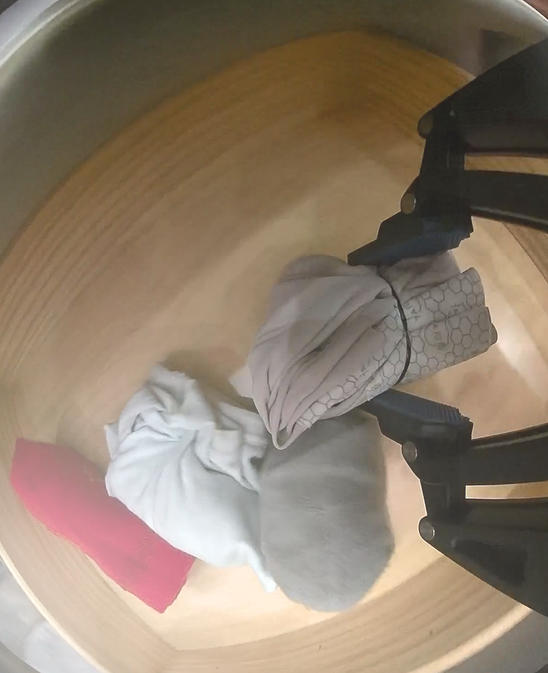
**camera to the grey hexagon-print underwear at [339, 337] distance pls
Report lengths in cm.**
approximately 9.5 cm

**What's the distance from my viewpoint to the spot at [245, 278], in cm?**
approximately 14.7 cm

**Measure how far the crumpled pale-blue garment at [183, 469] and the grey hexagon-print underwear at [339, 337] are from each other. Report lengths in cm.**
approximately 7.8 cm

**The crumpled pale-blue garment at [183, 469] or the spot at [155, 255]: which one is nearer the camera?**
the crumpled pale-blue garment at [183, 469]

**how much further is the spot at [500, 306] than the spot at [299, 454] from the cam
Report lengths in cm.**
approximately 3.5 cm

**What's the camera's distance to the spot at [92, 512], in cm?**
approximately 10.1 cm

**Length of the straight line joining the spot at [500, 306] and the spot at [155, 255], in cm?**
approximately 21.4 cm

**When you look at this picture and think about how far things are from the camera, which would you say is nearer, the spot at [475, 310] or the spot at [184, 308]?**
the spot at [475, 310]

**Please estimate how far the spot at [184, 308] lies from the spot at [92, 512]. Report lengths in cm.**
approximately 12.7 cm

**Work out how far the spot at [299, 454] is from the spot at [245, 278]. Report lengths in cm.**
approximately 9.5 cm

